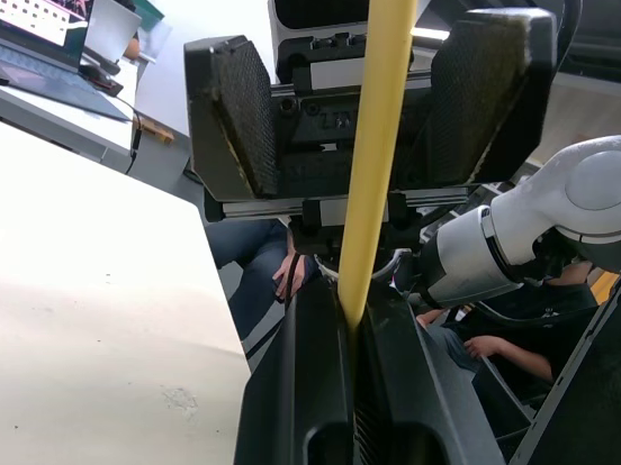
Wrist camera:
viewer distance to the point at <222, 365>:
38 cm.
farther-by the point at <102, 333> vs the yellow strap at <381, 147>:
26 cm.
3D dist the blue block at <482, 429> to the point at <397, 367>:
No blue block in this image.
